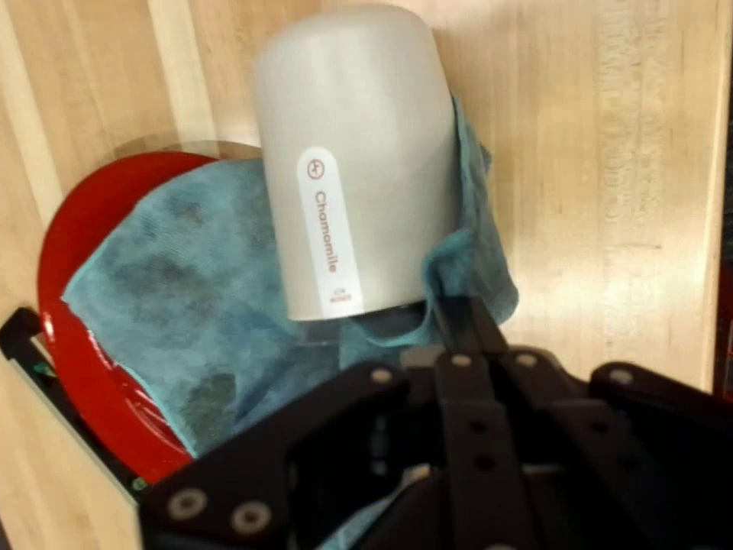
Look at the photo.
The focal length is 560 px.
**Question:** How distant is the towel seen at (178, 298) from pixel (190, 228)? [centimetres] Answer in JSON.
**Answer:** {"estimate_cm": 5.0}

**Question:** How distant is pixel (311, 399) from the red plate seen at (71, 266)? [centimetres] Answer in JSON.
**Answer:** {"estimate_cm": 32.7}

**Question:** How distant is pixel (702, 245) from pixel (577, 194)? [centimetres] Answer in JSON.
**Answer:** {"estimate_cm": 6.3}

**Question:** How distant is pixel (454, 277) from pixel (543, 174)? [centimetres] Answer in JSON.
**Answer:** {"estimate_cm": 14.2}

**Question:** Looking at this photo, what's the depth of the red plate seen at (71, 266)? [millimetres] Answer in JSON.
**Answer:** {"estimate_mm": 376}

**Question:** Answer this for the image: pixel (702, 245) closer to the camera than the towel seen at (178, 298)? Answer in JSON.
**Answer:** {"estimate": true}

